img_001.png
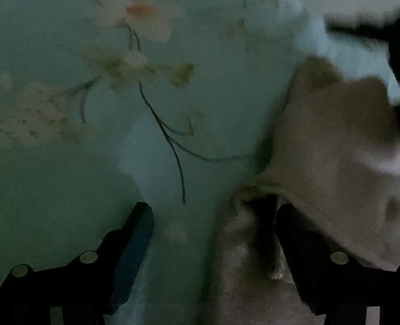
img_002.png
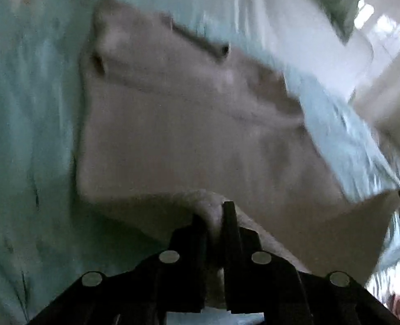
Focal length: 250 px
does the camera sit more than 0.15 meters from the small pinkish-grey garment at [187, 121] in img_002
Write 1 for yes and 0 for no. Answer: 1
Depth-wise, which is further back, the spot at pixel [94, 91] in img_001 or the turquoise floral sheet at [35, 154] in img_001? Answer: spot at pixel [94, 91] in img_001
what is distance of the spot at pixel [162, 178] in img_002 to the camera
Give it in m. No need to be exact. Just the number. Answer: 0.26
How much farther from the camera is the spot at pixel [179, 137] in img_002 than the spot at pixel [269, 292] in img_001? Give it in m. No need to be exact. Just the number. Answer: 0.20
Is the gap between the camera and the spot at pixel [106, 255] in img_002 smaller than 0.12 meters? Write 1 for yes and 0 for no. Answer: 0
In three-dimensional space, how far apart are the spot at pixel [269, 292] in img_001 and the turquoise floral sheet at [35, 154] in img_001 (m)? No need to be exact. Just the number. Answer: 0.14
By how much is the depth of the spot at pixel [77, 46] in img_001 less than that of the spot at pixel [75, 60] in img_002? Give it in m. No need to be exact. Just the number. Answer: 0.13
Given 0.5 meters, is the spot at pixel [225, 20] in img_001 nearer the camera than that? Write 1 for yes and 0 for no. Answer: 1
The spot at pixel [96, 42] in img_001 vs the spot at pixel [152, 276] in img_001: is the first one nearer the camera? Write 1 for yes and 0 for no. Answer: 0
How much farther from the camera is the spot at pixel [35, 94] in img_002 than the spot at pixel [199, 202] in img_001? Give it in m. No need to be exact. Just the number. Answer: 0.09
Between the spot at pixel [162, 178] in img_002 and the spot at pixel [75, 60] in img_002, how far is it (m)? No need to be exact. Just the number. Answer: 0.20
